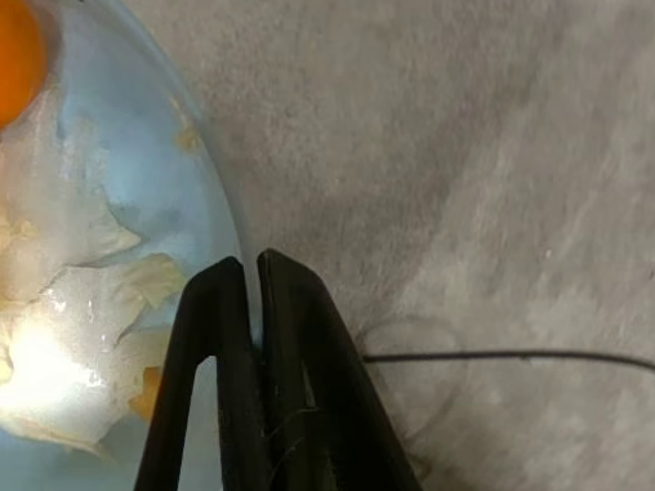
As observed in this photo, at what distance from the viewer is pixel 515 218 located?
0.73 meters

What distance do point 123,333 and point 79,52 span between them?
0.05m

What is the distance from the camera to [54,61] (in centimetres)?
14.1

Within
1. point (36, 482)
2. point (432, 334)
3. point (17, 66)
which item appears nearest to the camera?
point (17, 66)

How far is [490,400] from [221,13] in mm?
426

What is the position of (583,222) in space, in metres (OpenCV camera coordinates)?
(0.211, -0.016, 0.748)

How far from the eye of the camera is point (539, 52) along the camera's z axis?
68.8cm

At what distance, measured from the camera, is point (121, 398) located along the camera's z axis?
0.15 metres

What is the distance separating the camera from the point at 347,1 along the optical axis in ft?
2.12

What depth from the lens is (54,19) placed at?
0.14 metres

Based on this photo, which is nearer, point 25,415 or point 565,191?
point 25,415

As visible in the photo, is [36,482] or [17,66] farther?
[36,482]

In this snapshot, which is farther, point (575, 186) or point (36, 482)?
point (575, 186)

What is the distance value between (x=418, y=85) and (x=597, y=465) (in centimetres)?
42.8

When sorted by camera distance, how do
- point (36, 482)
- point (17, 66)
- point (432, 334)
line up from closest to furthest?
point (17, 66) → point (36, 482) → point (432, 334)

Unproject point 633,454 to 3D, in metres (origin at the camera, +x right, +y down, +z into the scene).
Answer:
(0.294, 0.207, 0.853)

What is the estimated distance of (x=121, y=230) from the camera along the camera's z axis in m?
0.14

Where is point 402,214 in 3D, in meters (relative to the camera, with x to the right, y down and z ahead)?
(0.059, -0.023, 0.713)

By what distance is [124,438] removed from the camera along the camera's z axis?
15.4 cm

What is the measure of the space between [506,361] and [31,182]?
68.9 centimetres

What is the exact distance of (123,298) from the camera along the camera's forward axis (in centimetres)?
14.5

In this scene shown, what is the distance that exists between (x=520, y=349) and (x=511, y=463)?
126 millimetres

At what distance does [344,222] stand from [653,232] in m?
0.27
